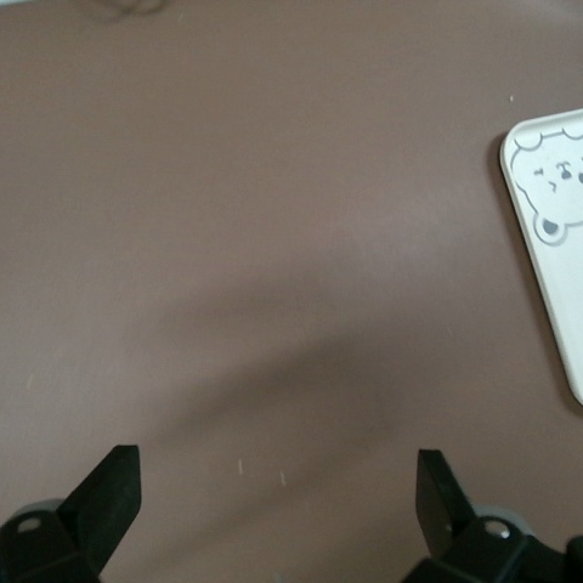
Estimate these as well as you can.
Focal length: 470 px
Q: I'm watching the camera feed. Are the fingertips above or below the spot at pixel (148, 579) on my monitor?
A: Above.
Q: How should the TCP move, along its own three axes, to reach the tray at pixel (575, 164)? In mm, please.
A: 256 millimetres right, 161 millimetres up and 286 millimetres forward.
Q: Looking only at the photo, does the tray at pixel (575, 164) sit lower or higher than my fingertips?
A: Higher.
